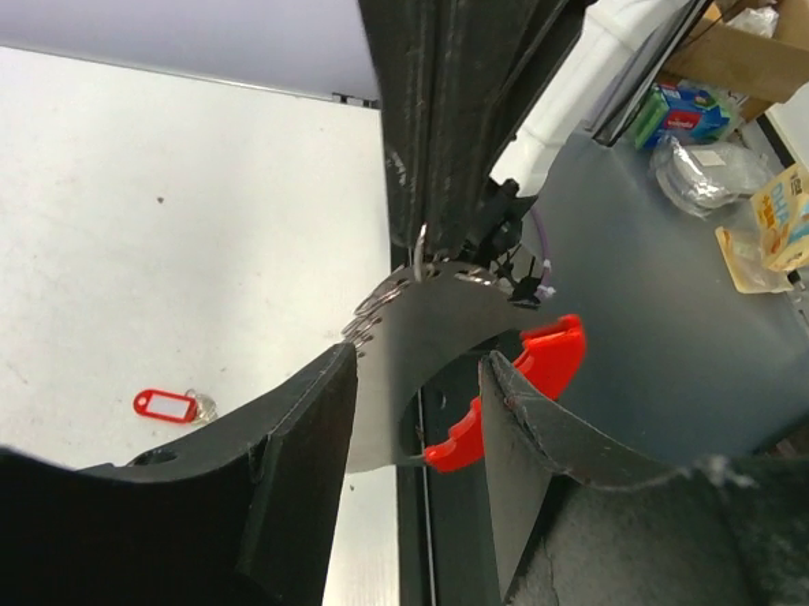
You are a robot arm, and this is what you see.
[INFO] the red tag at 159,404 forward offset from the gripper tips along the approach axis (centimetres): 12
[INFO] the red tag at 159,404 L/R of the gripper: left
